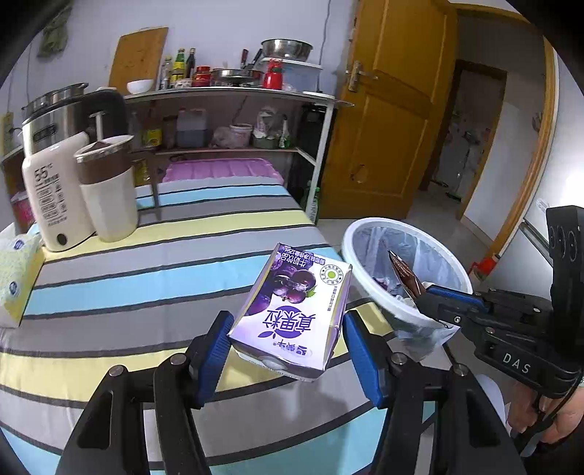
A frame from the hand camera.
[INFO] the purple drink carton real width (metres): 0.052
